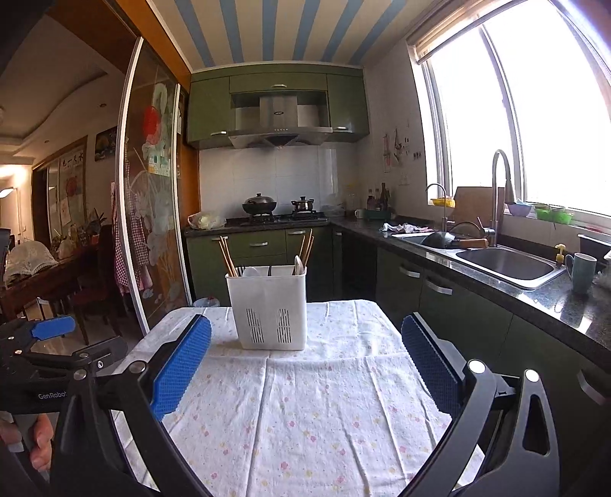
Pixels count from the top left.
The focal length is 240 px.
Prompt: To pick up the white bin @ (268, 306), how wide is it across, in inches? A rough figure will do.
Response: Around 5 in.

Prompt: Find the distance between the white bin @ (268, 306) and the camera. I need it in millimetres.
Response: Around 412 mm.

